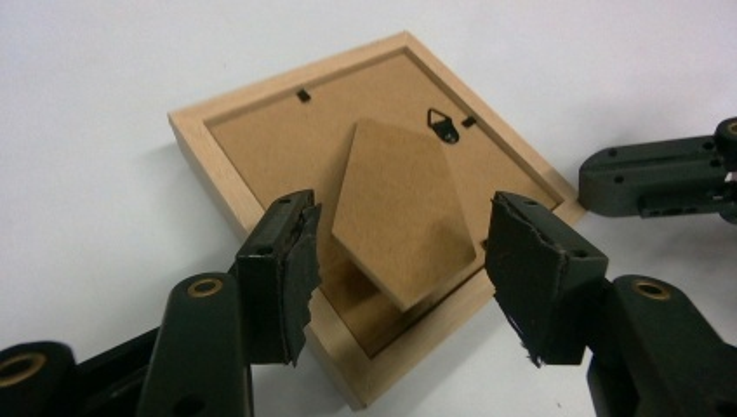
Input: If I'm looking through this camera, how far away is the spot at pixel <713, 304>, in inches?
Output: In camera coordinates, the spot at pixel <713, 304> has a depth of 7.0in.
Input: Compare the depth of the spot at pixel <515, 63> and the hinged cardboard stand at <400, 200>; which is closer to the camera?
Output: In the depth comparison of the spot at pixel <515, 63> and the hinged cardboard stand at <400, 200>, the closer one is the hinged cardboard stand at <400, 200>.
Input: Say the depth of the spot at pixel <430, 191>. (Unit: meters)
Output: The spot at pixel <430, 191> lies at roughly 0.127m from the camera.
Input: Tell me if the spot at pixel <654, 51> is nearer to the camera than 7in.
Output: No.
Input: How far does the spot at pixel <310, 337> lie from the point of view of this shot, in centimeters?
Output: The distance between the lens and the spot at pixel <310, 337> is 11.7cm.
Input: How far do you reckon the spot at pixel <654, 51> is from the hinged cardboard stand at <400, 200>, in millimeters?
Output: Going straight from the spot at pixel <654, 51> to the hinged cardboard stand at <400, 200> covers 285mm.
